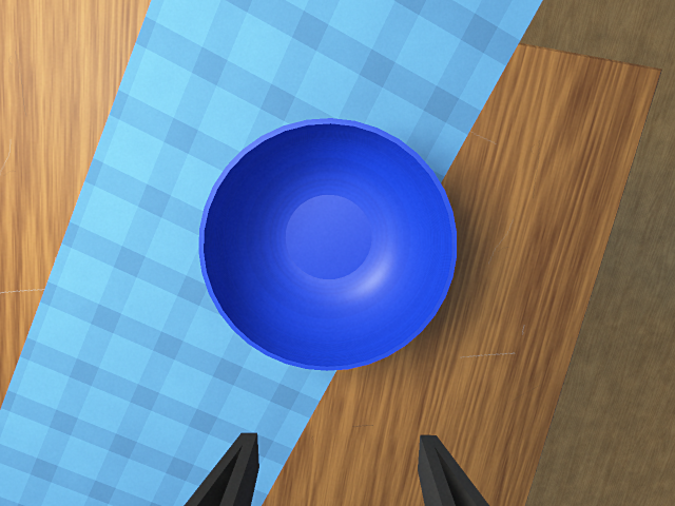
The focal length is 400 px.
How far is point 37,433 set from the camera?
332 millimetres

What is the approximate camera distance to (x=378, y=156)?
0.851 ft

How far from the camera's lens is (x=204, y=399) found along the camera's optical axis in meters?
0.328

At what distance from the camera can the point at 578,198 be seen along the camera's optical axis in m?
0.298

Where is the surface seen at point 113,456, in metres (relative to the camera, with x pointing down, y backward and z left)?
(0.172, -0.339, 0.189)

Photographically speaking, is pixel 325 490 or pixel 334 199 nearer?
pixel 334 199

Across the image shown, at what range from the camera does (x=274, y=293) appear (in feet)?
0.961

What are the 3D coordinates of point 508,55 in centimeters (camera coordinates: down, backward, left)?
(-13.5, -27.5, -11.7)

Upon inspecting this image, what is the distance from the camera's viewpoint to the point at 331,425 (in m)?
0.337

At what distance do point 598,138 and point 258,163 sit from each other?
0.242 meters

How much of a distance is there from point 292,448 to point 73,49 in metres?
0.341

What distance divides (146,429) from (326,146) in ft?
0.901

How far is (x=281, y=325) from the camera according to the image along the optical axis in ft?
0.931

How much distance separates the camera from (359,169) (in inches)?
10.84

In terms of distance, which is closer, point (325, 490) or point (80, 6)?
point (80, 6)

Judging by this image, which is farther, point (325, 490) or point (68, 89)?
point (325, 490)

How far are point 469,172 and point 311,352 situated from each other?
0.172m
